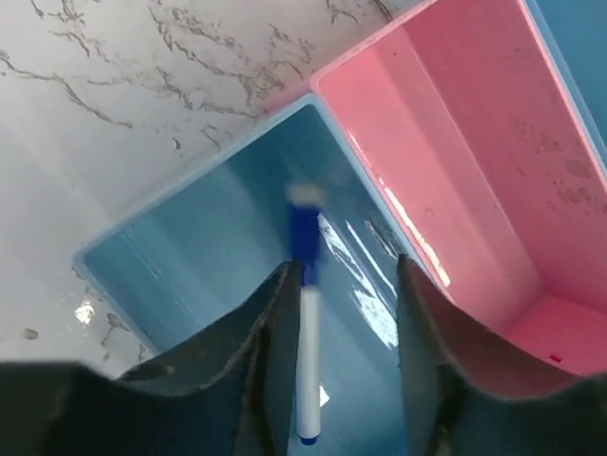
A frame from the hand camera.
Which one is less deep in the scene, point (507, 376) or point (322, 252)?
A) point (507, 376) B) point (322, 252)

A

Which is more close to camera, point (158, 406) or point (311, 106)?
A) point (158, 406) B) point (311, 106)

A

Determine whether point (248, 159) is positioned at a distance of less than 30 cm from the camera.
A) Yes B) No

A

How far does the camera sit from point (19, 18)?
A) 2 cm B) 9 cm C) 18 cm D) 5 cm

C

Please report the distance between the lens and point (194, 226).
A) 13 cm B) 32 cm C) 20 cm

C

Taking depth into account, what's the distance between point (507, 376) and point (19, 18)?
A) 6 cm B) 19 cm C) 13 cm D) 9 cm

B

